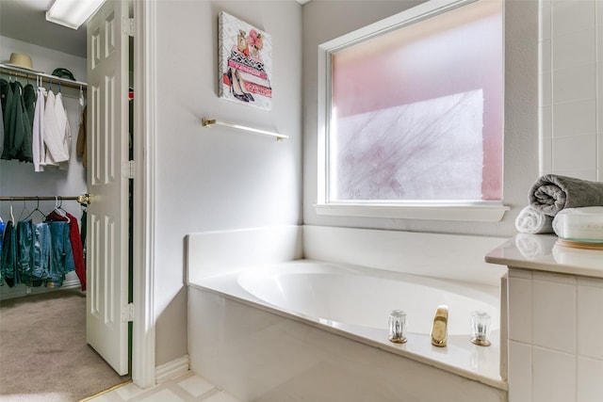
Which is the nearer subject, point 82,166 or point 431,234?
point 431,234

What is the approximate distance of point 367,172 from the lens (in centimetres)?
211

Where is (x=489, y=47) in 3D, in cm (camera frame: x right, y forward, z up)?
(95, 163, 78)

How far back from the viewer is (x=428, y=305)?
60.8 inches

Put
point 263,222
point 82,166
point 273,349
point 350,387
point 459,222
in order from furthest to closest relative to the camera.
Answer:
point 82,166 > point 263,222 > point 459,222 > point 273,349 > point 350,387

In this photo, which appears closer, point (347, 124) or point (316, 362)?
point (316, 362)

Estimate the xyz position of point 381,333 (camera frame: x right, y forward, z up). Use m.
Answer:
(0.25, 1.00, -0.41)

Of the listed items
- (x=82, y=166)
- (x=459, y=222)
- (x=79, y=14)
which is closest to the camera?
(x=459, y=222)

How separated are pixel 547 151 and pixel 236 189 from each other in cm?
153

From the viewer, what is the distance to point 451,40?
5.78 feet

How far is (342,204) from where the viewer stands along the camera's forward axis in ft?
6.91

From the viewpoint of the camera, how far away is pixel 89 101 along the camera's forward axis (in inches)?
75.2

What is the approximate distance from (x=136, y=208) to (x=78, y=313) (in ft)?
5.41

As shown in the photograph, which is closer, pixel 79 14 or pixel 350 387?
pixel 350 387

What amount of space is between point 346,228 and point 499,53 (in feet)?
4.05

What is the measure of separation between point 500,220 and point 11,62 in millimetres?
3848

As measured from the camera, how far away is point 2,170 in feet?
9.45

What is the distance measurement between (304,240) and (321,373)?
124cm

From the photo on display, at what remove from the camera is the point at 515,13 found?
4.80 ft

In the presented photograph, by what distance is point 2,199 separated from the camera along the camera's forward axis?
2.65 metres

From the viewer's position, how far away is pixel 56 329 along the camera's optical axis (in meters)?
2.20

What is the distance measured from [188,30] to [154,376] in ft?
5.61

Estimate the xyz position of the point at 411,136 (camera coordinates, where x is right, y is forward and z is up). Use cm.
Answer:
(65, 192, 38)
